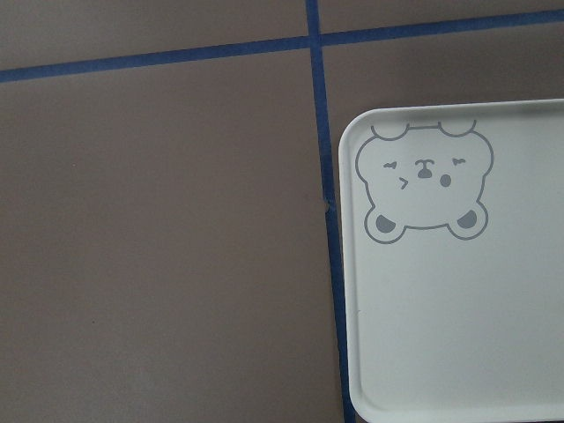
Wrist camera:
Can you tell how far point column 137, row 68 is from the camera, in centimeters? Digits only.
34.4
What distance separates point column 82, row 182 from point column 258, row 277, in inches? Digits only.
6.8
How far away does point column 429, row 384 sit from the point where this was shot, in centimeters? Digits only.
35.3
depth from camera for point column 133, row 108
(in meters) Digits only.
0.347
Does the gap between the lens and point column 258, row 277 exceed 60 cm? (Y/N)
N.
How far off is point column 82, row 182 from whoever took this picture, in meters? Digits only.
0.352
